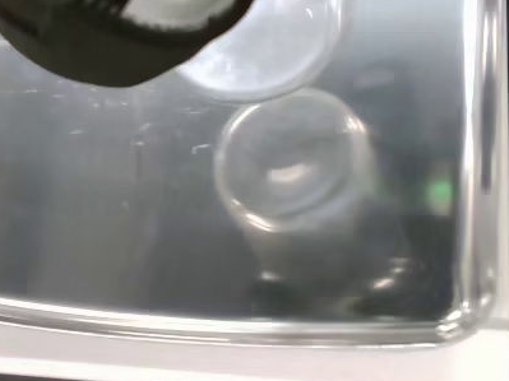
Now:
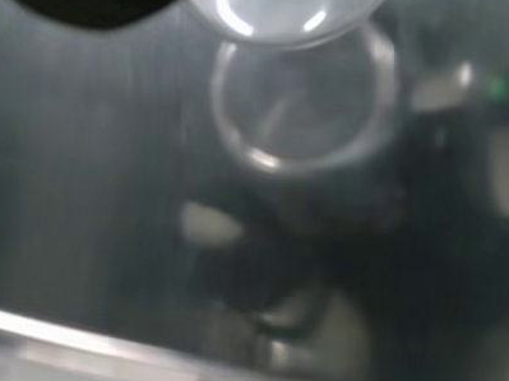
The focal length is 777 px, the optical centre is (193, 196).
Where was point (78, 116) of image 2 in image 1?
[53, 134]
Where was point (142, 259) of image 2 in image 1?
[104, 247]
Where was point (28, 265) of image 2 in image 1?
[12, 256]
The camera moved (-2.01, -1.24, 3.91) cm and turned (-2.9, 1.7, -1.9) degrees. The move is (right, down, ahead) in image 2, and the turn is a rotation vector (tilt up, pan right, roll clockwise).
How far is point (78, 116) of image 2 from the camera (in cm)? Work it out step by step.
In image 1: (53, 134)
Lens distortion: small
Without the rotation = (53, 134) rotated by (2.9, -1.7, 1.9) degrees = (31, 89)
Disparity in x = 31 - 78 = -47 px
Pixels from centre = 31 - 193 = -162 px
Depth = (focal length * move right - pixels from centre * move ahead) / disparity = (777 * (-2.01) - (-162) * 3.91) / (-47) = (-1561.77 - (-633.42)) / (-47) = -928.35 / (-47) = 19.8 cm
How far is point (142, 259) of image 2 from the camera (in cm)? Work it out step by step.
In image 1: (104, 247)
Lens distortion: small
Without the rotation = (104, 247) rotated by (2.9, -1.7, 1.9) degrees = (80, 204)
Disparity in x = 80 - 142 = -62 px
Pixels from centre = 80 - 193 = -113 px
Depth = (focal length * move right - pixels from centre * move ahead) / disparity = (777 * (-2.01) - (-113) * 3.91) / (-62) = (-1561.77 - (-441.83)) / (-62) = -1119.94 / (-62) = 18.1 cm
